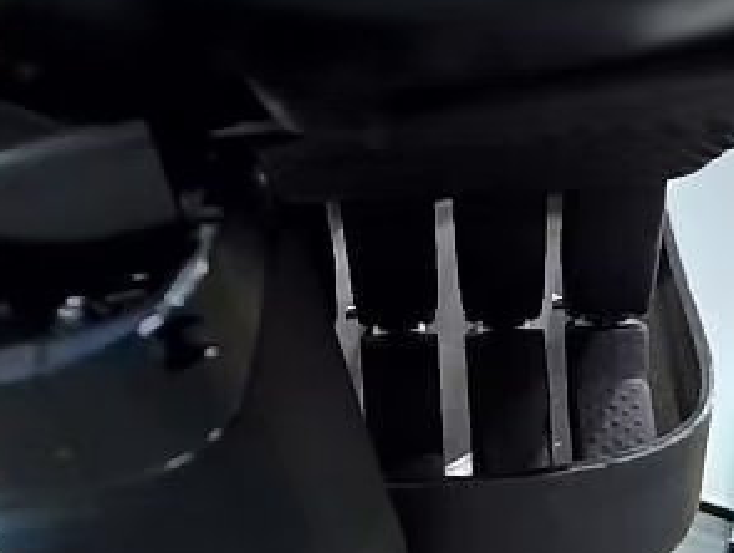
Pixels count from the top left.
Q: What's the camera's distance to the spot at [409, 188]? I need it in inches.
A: 3.1 inches.
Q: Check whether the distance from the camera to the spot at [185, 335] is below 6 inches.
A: Yep.
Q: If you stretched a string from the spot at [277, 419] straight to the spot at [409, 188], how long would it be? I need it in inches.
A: 1.1 inches.
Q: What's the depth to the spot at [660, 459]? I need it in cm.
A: 9.4 centimeters.
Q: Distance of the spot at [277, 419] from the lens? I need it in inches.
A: 2.6 inches.
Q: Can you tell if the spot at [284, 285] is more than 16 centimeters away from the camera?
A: Nope.
